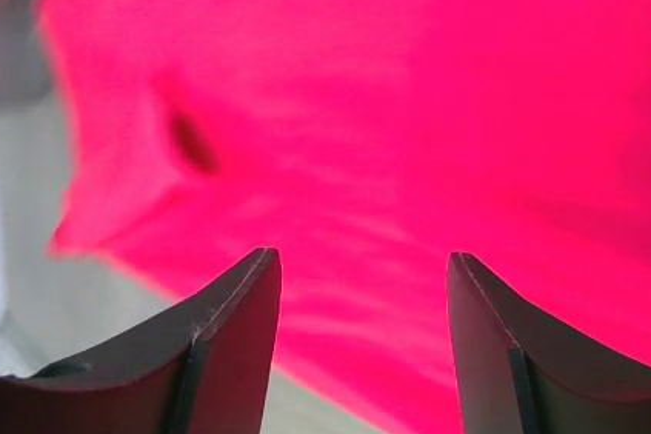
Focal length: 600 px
How far in front of the end effector tip, along its axis, is the red cloth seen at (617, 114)?
Answer: Still 4.9cm.
Is the red cloth to the gripper's left or to its right?
Answer: Hmm, right.
